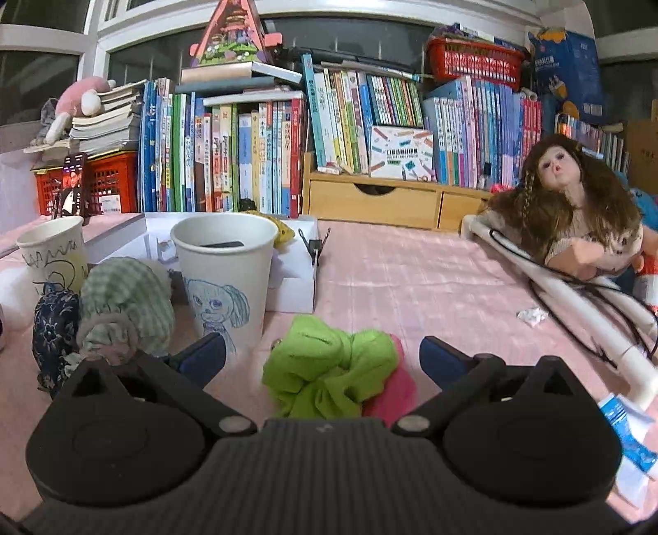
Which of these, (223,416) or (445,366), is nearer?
(223,416)

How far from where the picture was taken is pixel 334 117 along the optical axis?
0.556 meters

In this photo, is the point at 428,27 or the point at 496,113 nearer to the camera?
the point at 496,113

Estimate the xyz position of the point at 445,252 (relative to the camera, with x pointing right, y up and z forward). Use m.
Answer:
(0.176, 0.015, 0.430)

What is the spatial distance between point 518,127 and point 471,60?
0.169m

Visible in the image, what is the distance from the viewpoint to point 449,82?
518 millimetres

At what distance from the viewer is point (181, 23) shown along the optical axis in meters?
0.579

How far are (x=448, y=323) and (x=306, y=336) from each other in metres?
0.160

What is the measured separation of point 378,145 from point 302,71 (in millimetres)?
219

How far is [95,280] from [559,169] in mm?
500

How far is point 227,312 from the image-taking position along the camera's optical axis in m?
0.194

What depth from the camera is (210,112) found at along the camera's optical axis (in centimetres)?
53.2

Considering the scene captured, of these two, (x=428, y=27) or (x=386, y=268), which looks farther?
(x=428, y=27)

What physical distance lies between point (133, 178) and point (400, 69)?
59.5 centimetres

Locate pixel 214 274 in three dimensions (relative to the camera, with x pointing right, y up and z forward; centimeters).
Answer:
(-6.8, -0.7, 17.9)

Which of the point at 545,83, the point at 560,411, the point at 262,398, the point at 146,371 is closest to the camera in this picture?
the point at 560,411

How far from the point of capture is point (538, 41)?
41.1 cm

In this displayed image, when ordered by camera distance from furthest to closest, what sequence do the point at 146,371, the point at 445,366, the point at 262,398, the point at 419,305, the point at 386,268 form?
the point at 386,268, the point at 419,305, the point at 262,398, the point at 445,366, the point at 146,371

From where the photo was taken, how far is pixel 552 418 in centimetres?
4.8

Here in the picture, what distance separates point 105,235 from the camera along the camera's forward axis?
0.346 m

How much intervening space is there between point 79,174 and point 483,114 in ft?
2.753

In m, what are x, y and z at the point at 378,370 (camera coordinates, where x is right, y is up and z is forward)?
(0.025, -0.052, 0.140)

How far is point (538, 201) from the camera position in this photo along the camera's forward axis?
1.088ft
